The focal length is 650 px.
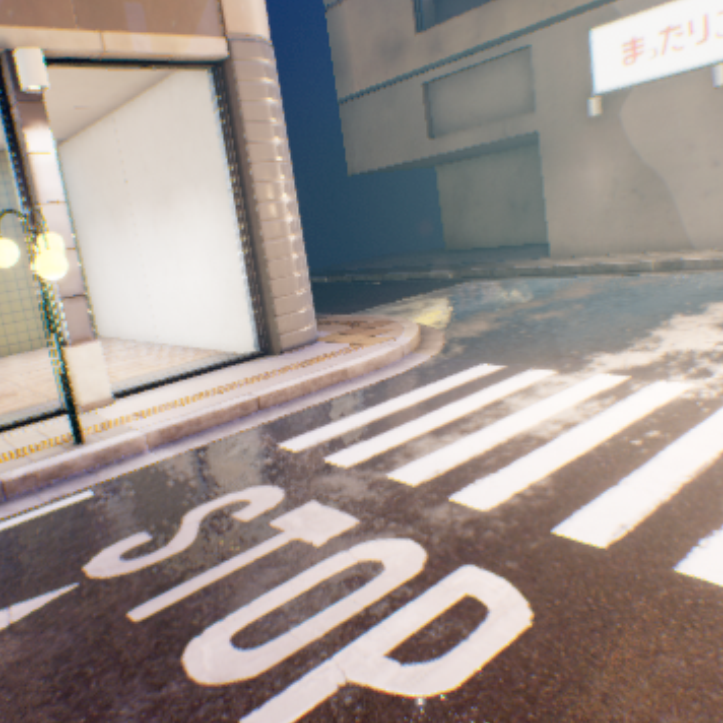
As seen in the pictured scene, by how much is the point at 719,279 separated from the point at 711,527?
370 inches

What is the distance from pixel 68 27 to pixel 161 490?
5.62 m

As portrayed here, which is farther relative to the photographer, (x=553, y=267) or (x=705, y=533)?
(x=553, y=267)

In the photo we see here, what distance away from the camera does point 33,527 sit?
516cm

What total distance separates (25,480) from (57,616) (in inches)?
96.0

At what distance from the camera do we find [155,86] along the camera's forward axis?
10.2 metres

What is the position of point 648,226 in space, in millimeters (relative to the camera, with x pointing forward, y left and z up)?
(15383, -6611, 3157)

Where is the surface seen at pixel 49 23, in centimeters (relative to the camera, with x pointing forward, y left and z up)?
(718, 363, 393)

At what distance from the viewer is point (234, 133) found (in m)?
9.08

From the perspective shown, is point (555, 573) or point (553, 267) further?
point (553, 267)

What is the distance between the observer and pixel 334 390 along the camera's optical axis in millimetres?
7968

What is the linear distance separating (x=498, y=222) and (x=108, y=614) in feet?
72.1

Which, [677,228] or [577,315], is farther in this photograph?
[677,228]

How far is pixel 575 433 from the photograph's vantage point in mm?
5600

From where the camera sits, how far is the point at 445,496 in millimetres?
4742

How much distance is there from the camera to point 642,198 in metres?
15.3

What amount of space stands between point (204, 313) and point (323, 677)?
28.3 feet

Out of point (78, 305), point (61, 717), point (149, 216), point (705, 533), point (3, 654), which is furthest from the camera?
point (149, 216)

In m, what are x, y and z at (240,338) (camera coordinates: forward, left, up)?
(10.24, 1.95, 0.38)

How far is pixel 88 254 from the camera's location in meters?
14.6

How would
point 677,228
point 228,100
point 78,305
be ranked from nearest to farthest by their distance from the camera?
point 78,305 < point 228,100 < point 677,228

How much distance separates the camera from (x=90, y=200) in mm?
13702

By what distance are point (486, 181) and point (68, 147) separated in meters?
14.8
